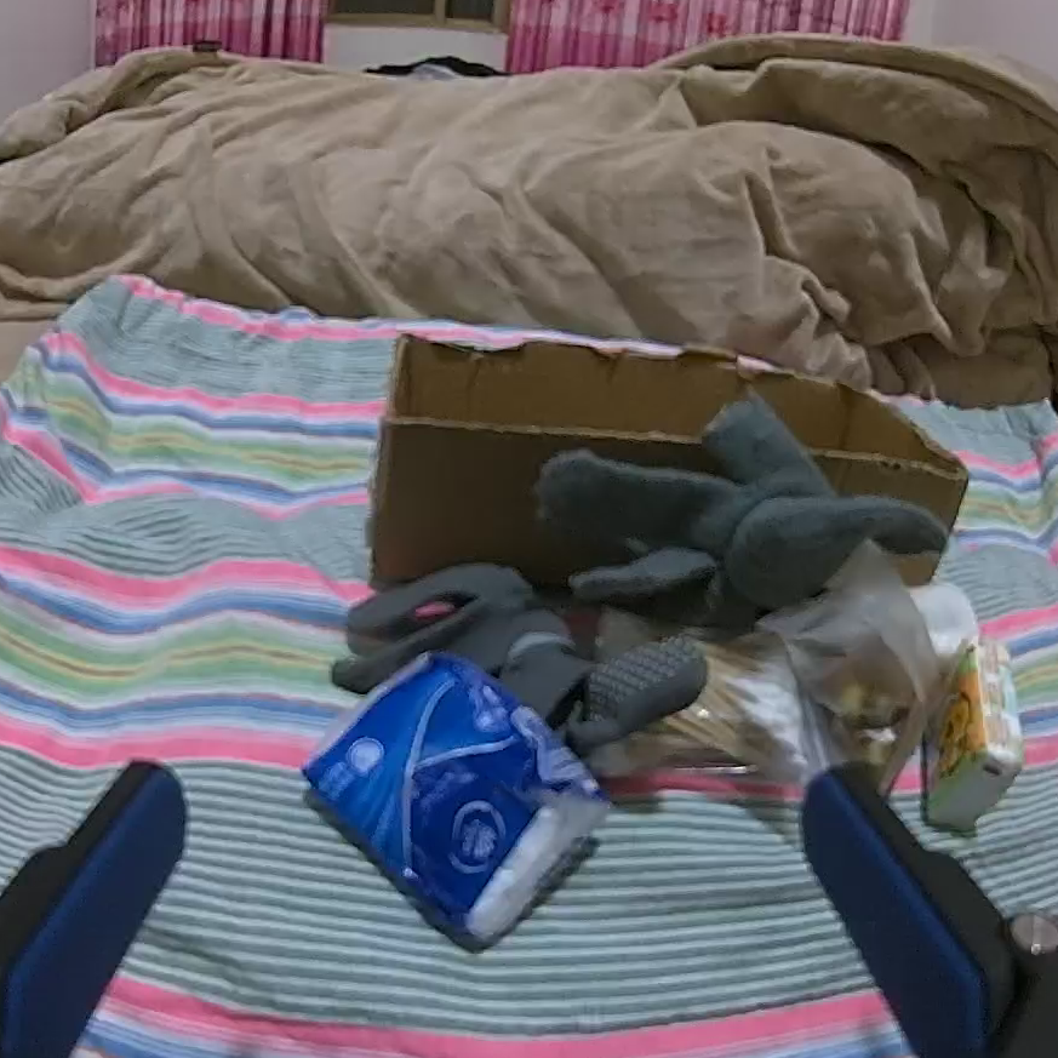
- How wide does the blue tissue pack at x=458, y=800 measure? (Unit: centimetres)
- 7.7 centimetres
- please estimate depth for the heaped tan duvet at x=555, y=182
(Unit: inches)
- 20.2 inches
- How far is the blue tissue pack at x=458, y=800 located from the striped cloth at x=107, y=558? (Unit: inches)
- 7.9 inches
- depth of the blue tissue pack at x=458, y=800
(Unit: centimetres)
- 19.7 centimetres
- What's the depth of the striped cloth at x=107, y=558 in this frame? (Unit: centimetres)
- 29.9 centimetres
